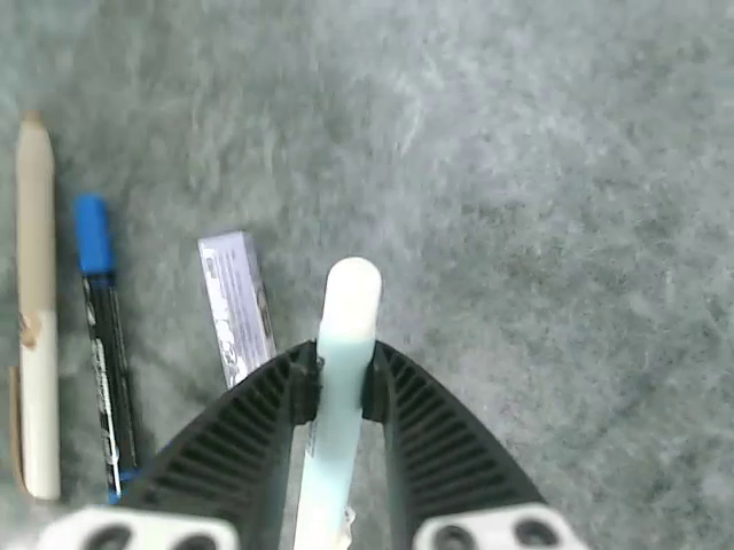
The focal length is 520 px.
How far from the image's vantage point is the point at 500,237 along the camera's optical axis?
18.5 centimetres

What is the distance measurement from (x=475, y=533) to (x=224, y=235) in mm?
128

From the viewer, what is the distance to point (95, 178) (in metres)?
0.19

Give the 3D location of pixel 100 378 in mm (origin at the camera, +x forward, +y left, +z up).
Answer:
(179, 96, -36)

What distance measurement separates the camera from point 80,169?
187mm

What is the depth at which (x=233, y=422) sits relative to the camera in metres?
0.10

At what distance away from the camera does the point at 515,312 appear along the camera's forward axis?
186mm

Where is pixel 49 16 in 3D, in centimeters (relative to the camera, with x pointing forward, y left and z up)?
(18.7, 11.9, 9.4)

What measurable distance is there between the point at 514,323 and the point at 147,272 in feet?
0.44

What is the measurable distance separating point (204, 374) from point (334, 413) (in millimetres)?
79

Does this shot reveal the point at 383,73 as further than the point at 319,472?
Yes

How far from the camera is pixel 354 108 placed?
18.4 cm

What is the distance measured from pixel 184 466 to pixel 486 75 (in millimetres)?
158

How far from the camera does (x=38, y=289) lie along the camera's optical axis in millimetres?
179

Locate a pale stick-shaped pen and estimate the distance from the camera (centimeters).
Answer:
[348, 297], 12.3 centimeters

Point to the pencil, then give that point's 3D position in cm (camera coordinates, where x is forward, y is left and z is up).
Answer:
(34, 321), at (17.8, 11.8, -1.6)

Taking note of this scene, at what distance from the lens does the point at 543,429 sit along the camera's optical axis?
18.7 cm

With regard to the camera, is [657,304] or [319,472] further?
[657,304]
